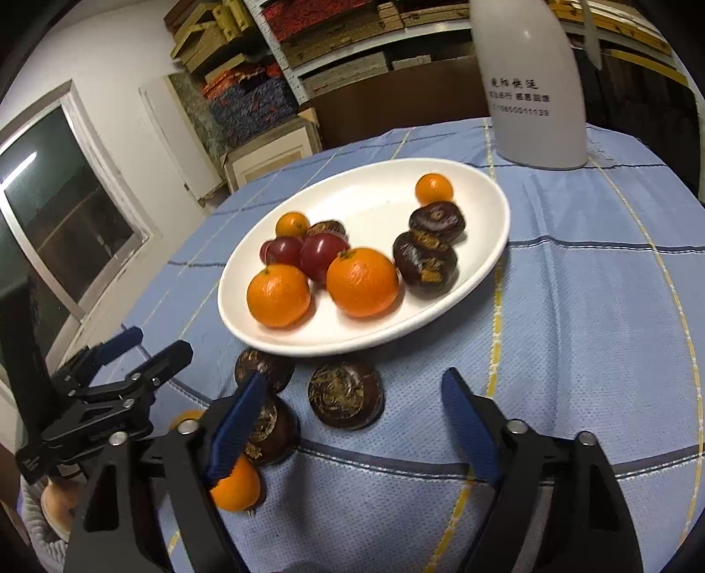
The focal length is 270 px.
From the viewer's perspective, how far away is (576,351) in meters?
0.112

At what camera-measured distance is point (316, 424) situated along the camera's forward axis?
148 millimetres

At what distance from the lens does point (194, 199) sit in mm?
1236

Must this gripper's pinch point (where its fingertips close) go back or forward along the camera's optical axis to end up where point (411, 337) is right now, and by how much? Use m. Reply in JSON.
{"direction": "forward", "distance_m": 0.036}

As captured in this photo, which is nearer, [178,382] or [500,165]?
[178,382]

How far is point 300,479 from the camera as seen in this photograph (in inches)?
4.92

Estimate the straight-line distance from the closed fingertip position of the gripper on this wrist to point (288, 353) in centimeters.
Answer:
3.9

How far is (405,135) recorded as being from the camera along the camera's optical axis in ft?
1.520

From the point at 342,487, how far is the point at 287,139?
52.11 inches

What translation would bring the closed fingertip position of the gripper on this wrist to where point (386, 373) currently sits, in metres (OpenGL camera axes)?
(0.018, -0.006, -0.025)

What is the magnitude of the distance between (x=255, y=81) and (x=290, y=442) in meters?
1.710

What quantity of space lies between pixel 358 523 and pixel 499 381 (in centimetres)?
10.2

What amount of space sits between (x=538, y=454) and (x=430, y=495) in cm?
6.5

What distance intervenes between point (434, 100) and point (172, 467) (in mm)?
1175

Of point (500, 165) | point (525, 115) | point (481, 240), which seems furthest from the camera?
point (500, 165)

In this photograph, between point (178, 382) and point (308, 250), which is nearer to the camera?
point (308, 250)

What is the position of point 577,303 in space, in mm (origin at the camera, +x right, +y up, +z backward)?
(141, -2, -129)

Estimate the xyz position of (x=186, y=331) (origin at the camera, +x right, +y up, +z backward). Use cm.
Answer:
(-19.7, -3.7, -27.3)

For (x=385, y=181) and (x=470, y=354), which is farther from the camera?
(x=385, y=181)

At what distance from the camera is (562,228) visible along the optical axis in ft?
0.565

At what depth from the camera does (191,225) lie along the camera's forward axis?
1.244 meters

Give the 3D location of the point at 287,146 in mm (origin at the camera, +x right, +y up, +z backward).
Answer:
(-320, 727, -1111)

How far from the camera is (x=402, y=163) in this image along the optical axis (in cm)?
28.0

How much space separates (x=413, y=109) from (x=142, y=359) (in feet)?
3.760

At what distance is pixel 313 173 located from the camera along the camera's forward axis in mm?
487

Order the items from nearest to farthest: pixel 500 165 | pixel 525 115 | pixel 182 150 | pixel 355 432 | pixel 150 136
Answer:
1. pixel 355 432
2. pixel 525 115
3. pixel 500 165
4. pixel 150 136
5. pixel 182 150

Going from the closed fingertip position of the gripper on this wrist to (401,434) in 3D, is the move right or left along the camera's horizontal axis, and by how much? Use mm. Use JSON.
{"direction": "right", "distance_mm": 23}
